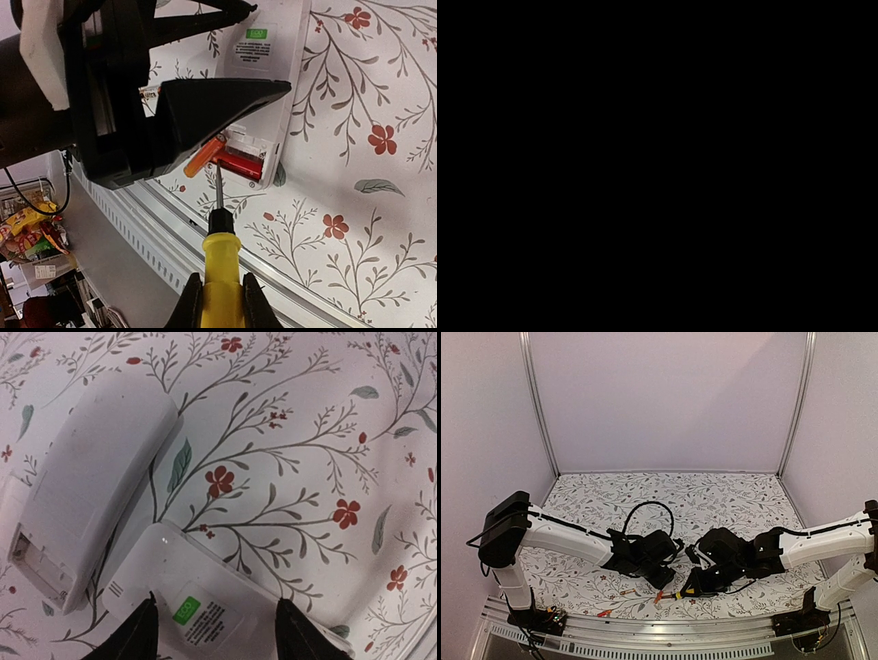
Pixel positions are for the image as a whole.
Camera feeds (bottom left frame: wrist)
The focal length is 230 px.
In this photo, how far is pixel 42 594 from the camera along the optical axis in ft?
0.316

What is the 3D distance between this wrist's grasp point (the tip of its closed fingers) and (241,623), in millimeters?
13

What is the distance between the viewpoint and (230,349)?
125mm

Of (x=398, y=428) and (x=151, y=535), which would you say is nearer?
(x=151, y=535)

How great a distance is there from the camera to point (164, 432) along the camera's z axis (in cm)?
10.9

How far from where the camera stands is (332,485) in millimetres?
118

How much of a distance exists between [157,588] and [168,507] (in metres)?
0.040

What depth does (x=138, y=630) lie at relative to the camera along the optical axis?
0.069 meters

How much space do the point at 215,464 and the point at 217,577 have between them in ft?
0.183

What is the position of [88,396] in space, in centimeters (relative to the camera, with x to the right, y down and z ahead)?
(-6.7, -5.0, 10.3)

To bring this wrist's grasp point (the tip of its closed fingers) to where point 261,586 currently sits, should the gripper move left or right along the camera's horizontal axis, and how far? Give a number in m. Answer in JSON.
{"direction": "right", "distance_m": 0.023}

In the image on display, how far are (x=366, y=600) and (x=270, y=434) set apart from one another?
0.381 ft

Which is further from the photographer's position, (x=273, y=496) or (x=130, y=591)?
(x=273, y=496)

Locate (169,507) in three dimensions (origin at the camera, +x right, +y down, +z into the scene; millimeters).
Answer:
(-24, 7, 116)

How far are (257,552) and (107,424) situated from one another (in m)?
0.098

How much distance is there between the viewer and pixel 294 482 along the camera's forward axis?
11.8 cm

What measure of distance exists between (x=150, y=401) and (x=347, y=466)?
11.2 cm

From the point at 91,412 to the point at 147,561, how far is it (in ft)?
0.258

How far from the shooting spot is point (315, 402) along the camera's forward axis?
0.402 ft

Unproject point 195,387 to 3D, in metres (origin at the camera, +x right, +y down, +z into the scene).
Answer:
(-0.011, -0.059, 0.122)

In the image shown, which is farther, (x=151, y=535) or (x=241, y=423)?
(x=241, y=423)

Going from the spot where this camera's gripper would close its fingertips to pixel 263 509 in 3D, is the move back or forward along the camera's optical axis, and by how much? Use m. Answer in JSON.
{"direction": "forward", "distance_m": 0.023}

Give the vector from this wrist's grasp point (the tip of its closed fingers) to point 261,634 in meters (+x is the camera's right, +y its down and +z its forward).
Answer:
(0.020, 0.014, 0.000)

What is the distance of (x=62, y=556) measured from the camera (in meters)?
0.095

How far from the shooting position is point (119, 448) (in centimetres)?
10.1
